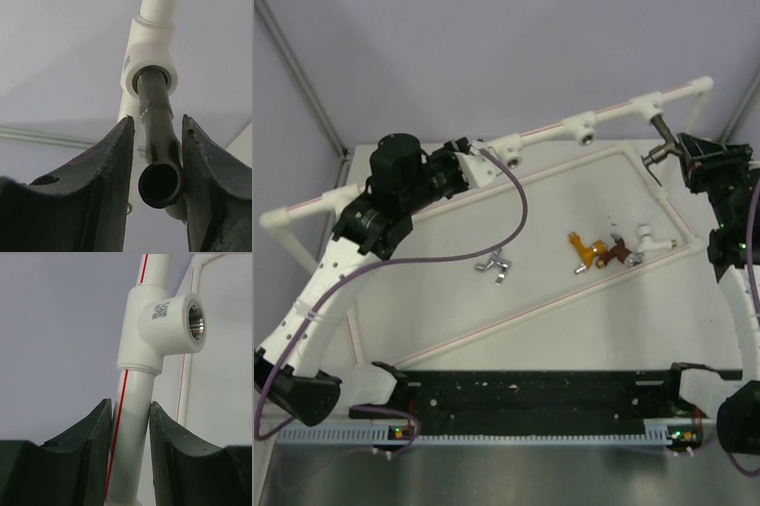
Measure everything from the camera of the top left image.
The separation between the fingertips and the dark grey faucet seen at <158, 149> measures 2.1cm.
